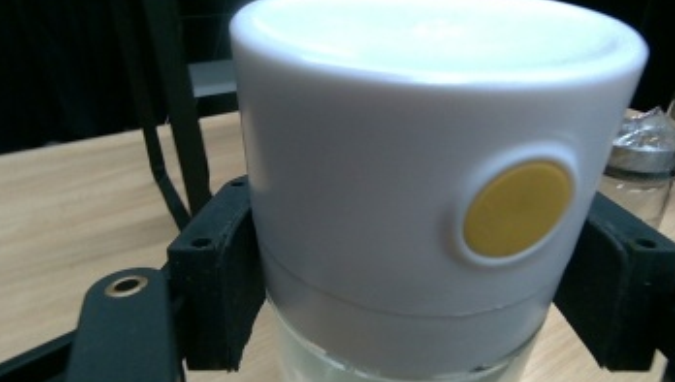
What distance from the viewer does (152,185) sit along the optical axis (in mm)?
419

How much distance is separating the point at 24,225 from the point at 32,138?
6.154 feet

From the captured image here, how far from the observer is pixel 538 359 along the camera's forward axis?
0.774ft

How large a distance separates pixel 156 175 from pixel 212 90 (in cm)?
160.7

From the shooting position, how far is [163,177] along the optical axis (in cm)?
42.6

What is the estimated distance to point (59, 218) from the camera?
37.3 centimetres

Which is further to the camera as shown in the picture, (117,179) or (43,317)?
(117,179)

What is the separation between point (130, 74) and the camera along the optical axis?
0.38 meters

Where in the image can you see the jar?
(433,185)

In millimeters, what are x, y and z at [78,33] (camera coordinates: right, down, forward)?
(-1082, -659, 1788)

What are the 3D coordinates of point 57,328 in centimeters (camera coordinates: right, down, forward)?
(-17.1, 8.4, 26.7)

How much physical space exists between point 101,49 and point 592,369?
2.12 meters

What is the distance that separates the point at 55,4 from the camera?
5.639 ft

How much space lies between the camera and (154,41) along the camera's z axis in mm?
200

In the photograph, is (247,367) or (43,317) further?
(43,317)

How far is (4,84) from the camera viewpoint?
1.73m

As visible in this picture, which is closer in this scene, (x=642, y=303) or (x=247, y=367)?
(x=642, y=303)

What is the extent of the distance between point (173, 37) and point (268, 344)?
0.17 meters
